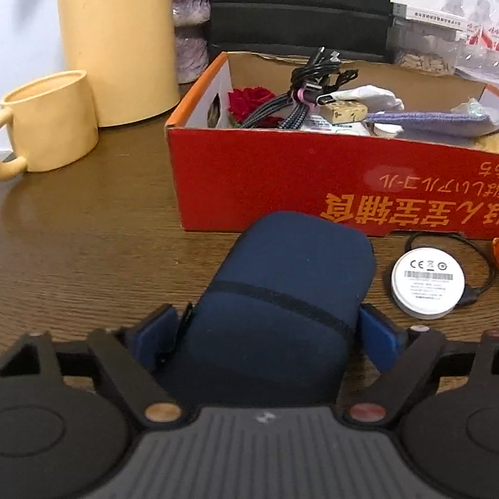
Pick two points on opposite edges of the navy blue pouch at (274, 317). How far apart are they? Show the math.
Physical size ≈ 6.5 cm
Opposite edges: (202, 295), (352, 341)
Apparent size = √((352 - 202)² + (341 - 295)²) = 157 px
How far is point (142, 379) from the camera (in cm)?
7.1
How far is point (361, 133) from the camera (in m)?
0.246
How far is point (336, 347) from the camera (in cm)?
12.5
